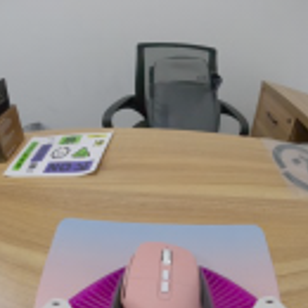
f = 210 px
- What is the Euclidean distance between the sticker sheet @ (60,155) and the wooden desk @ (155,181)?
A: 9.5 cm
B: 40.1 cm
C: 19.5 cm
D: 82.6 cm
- C: 19.5 cm
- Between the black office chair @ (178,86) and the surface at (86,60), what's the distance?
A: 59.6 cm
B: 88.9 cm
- B: 88.9 cm
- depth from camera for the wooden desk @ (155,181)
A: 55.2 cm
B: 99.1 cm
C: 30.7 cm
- C: 30.7 cm
